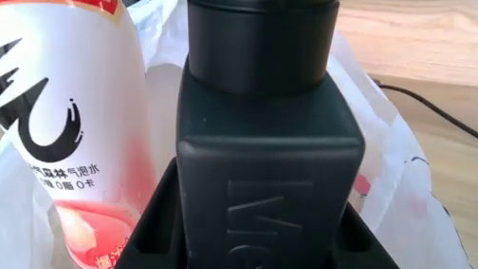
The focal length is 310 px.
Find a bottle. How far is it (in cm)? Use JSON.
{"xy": [51, 51], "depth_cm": 10.1}
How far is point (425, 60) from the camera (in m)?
0.417
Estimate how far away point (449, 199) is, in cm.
25.1
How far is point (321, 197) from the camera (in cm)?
6.0
